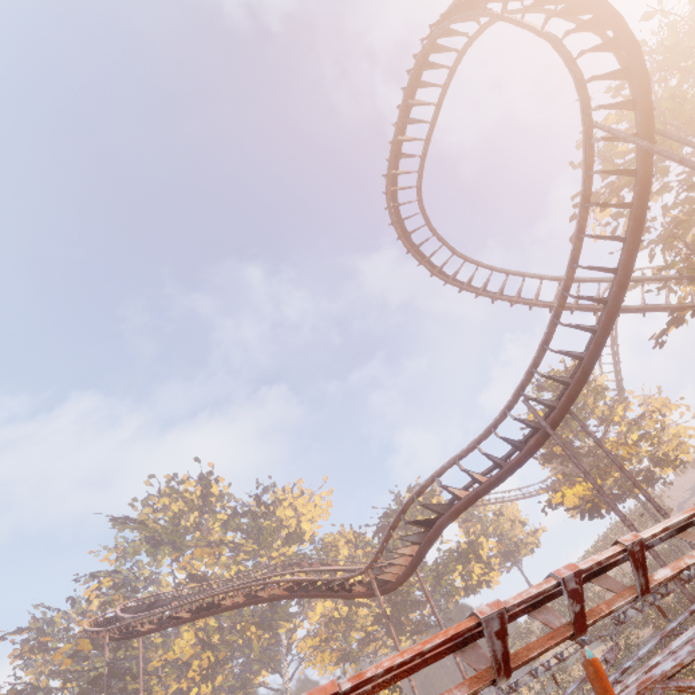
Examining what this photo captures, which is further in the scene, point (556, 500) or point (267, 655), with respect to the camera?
point (267, 655)

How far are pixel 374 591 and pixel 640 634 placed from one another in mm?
21494

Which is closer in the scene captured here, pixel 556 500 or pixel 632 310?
pixel 632 310

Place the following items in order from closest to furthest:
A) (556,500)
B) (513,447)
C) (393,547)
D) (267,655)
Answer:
(513,447)
(556,500)
(393,547)
(267,655)

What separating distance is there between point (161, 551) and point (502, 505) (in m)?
45.0

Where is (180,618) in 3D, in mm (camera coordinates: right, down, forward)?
(-9749, 15793, 26983)

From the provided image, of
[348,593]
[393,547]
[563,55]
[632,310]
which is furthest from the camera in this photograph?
[393,547]

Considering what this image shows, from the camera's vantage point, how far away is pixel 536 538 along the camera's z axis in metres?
55.3

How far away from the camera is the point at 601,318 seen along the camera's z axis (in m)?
11.9

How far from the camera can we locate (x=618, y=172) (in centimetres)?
1064

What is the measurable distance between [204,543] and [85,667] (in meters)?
27.5

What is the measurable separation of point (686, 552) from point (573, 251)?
3684 cm

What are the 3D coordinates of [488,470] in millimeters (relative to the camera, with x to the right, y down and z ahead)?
(5087, 4361, 15495)

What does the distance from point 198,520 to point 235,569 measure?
1129 centimetres

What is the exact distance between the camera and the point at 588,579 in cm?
158

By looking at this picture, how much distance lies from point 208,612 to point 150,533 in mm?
41772

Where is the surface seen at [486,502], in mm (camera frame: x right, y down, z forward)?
(18842, 20591, 58237)

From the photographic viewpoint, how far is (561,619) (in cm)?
143

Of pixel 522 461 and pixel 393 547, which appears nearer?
pixel 522 461

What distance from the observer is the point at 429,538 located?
15.6 m

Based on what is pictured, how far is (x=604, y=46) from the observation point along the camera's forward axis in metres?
10.3

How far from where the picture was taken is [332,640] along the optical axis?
55540 mm

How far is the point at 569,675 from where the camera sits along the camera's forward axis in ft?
104
